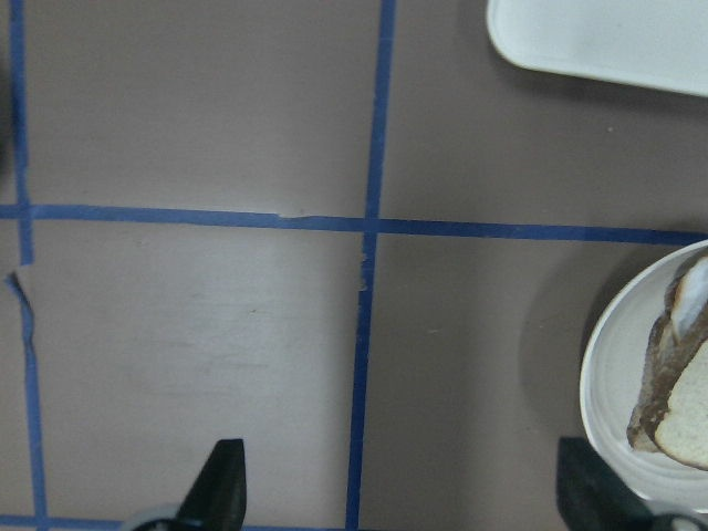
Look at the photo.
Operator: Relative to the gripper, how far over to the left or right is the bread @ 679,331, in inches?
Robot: right: 8.1
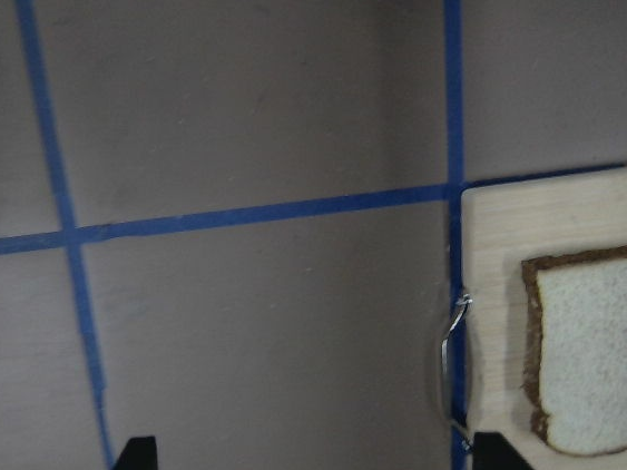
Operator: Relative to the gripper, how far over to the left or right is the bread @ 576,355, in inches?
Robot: right: 6.9
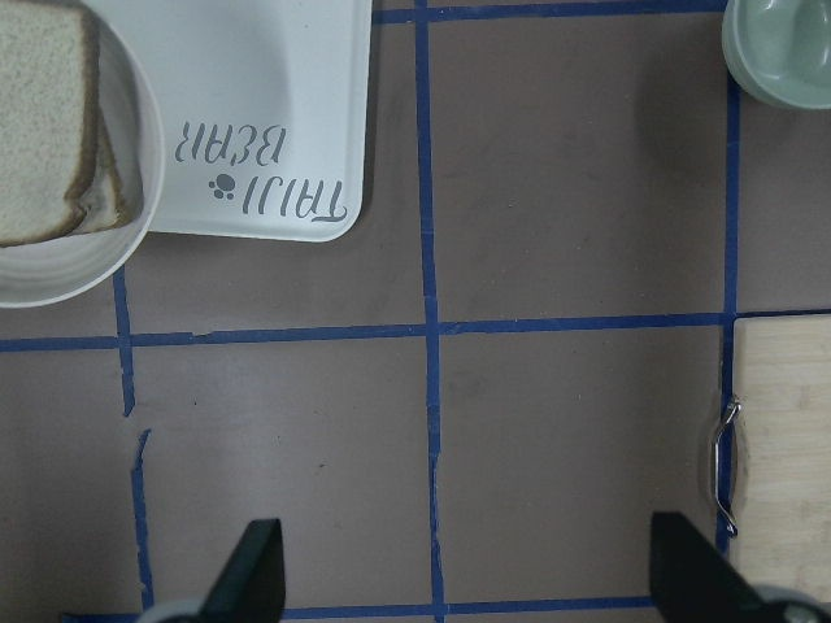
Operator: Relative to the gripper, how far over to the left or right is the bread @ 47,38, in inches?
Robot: left: 9.3
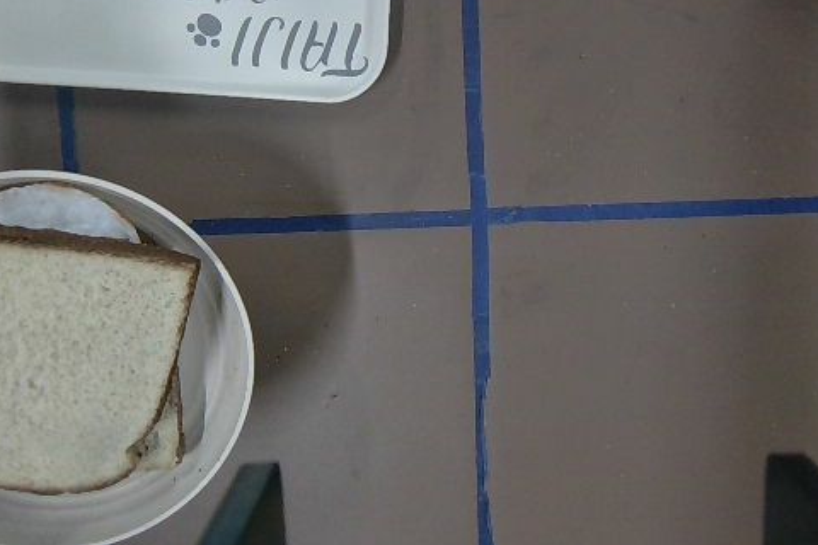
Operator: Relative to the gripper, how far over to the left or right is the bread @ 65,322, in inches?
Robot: left: 8.9
